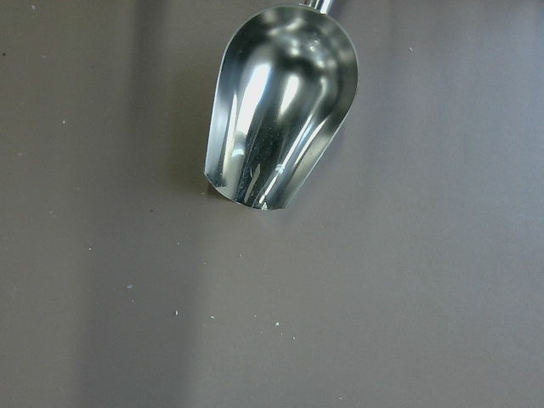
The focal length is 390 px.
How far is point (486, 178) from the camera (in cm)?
32.1
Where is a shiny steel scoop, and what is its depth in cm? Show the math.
Location: (287, 80)
Edges: (217, 87), (344, 115)
Apparent span = sqrt((344 - 217)^2 + (115 - 87)^2) = 130 px
Actual span ≈ 9.3 cm
Distance = focal length * actual span / apparent span = 390 * 9.3 / 130 = 27.9 cm
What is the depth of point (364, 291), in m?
0.32
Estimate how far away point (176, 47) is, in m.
0.31
